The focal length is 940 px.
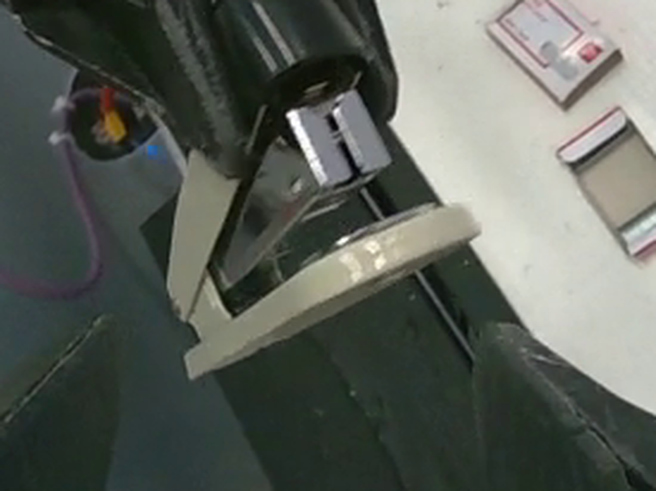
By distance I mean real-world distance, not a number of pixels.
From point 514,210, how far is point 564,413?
0.397 m

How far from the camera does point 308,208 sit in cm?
18.7

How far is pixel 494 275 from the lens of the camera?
0.489 m

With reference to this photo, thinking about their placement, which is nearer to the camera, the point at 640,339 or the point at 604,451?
the point at 604,451

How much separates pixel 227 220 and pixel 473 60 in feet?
1.089

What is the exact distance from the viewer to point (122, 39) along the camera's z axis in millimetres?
206

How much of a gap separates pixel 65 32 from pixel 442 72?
0.341 m

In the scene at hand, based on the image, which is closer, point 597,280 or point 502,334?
point 502,334

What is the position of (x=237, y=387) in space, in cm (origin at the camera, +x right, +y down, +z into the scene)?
(-5.3, 8.2, 54.9)

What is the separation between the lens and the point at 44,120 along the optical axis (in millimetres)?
670

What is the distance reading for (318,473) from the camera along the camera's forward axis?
1.686 ft

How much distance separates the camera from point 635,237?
45.3 centimetres

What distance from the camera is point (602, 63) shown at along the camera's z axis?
47.1cm

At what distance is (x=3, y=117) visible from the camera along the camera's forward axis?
692 millimetres

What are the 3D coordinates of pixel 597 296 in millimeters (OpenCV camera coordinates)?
(132, 25, 461)

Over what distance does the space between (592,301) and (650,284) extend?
0.092 feet

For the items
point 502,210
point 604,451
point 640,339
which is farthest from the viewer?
point 502,210

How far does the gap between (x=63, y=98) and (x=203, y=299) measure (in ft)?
1.464

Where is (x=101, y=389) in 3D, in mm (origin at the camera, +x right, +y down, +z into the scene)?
(-32, 20, 133)

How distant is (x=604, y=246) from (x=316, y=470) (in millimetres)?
194

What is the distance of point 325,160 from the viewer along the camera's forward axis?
0.177 meters

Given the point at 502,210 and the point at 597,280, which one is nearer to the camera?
the point at 597,280

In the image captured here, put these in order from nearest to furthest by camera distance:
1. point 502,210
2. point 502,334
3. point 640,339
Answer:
point 502,334 → point 640,339 → point 502,210
